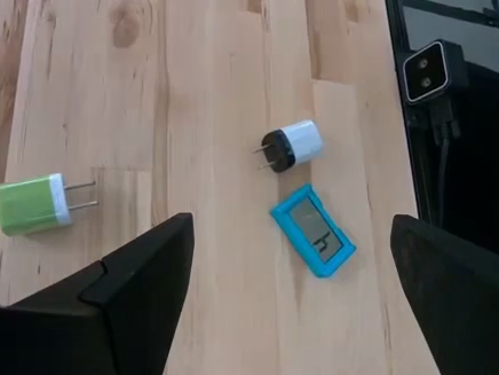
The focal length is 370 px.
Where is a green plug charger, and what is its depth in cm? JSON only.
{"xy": [36, 204], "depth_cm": 20.3}
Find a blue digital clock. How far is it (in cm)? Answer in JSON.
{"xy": [313, 228], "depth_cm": 27.6}
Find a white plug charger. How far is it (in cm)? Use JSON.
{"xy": [292, 147], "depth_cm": 26.5}
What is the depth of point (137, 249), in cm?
8.0
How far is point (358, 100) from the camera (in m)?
0.336
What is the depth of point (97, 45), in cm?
26.7
